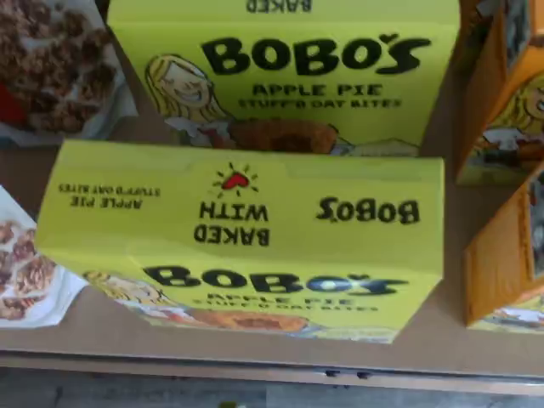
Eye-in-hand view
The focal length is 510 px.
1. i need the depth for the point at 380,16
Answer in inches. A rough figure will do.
It's roughly 9in from the lens.
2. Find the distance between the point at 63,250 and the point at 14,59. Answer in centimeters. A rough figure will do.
17cm or so.
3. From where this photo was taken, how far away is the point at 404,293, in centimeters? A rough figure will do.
21cm, roughly.
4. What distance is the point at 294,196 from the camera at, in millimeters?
That's 196mm.
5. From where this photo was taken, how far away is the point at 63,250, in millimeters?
About 199mm.
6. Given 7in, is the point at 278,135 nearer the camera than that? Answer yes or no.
No
